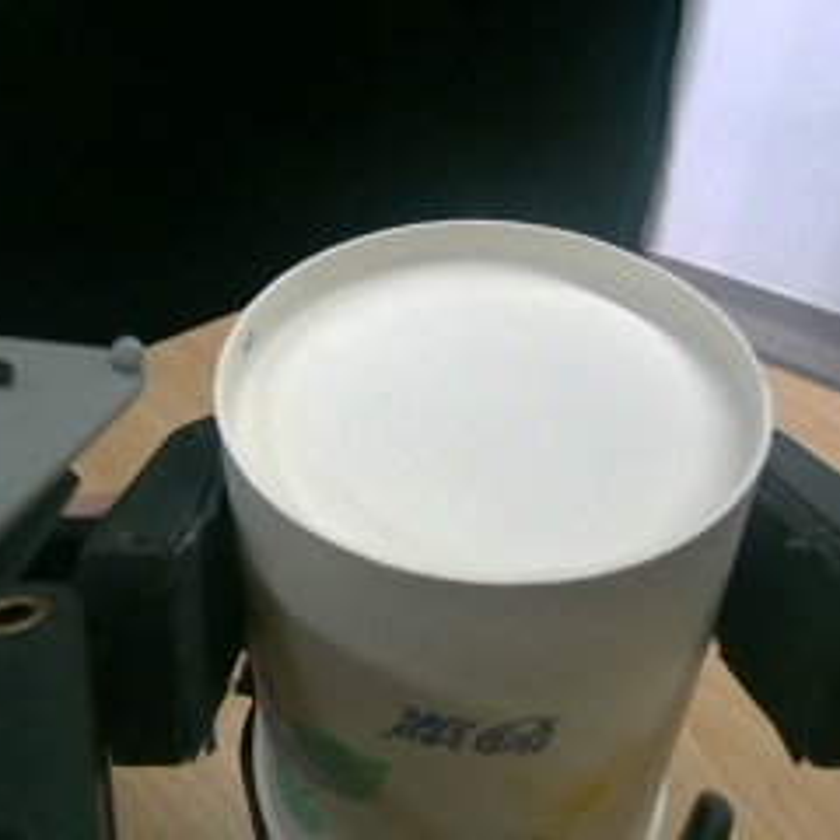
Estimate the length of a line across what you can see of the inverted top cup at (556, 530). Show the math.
Physical size ≈ 4.7 cm
Edge pixels: (239, 530), (743, 530)
Size in the image = 743 - 239 = 504 px
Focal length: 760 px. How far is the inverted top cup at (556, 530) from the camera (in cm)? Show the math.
Distance = focal length × physical size / size in the image = 760 × 4.7 / 504 = 7.1 cm
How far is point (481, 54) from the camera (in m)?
1.422
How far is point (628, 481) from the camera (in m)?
0.071
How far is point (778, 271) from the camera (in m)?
1.706
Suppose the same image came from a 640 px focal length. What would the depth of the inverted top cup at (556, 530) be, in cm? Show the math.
Distance = focal length × physical size / size in the image = 640 × 4.7 / 504 = 6.0 cm
